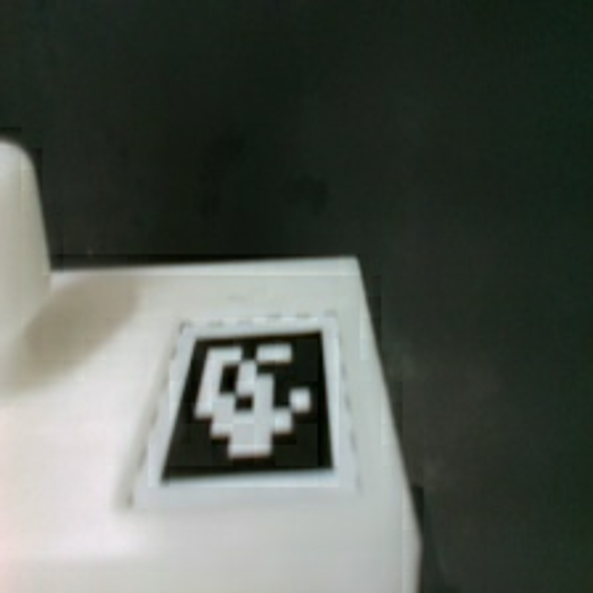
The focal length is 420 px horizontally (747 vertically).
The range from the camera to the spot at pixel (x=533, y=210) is 0.14 meters.
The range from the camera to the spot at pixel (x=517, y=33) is 0.12 meters.
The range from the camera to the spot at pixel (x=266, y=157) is 0.13 meters.
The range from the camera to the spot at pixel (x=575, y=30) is 0.13 meters.
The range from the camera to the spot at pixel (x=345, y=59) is 0.13 meters.
